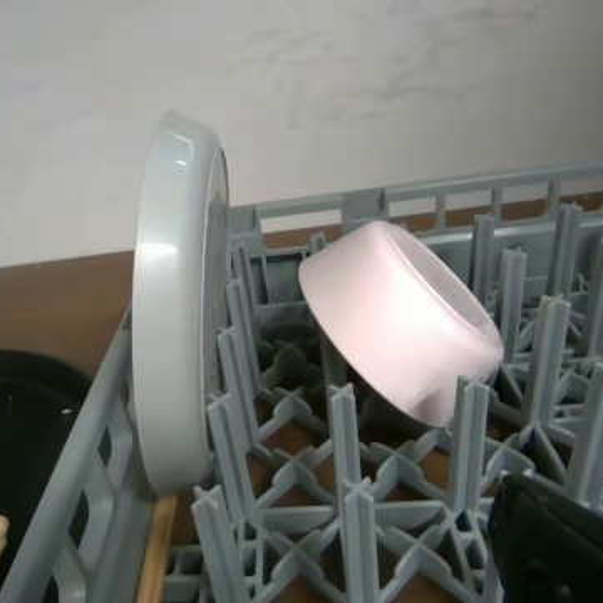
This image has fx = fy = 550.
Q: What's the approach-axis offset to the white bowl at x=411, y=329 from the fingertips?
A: About 155 mm
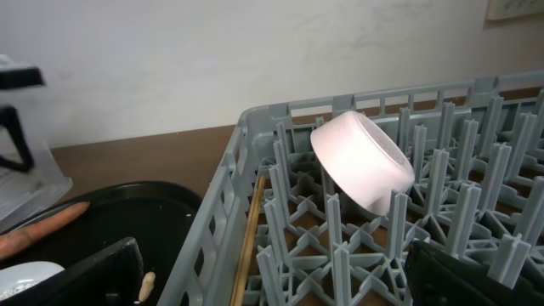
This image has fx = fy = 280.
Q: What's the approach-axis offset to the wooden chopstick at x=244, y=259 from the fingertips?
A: About 130 mm
